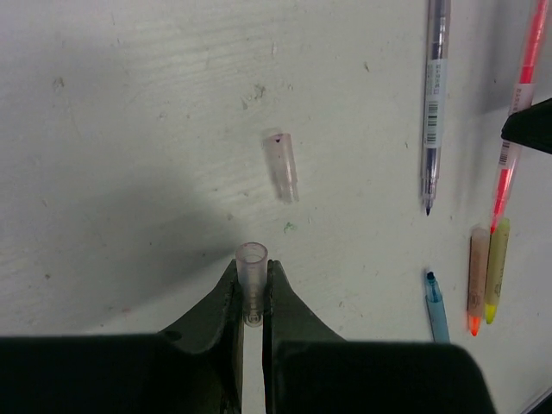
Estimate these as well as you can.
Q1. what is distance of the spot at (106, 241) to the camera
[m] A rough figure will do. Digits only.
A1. 0.14

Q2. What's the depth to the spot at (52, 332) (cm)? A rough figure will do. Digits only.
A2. 14

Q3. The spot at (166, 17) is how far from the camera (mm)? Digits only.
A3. 122

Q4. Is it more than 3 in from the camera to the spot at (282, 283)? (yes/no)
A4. yes

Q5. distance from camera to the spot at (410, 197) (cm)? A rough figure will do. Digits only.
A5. 21

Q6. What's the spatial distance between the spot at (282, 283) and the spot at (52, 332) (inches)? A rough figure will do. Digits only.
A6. 4

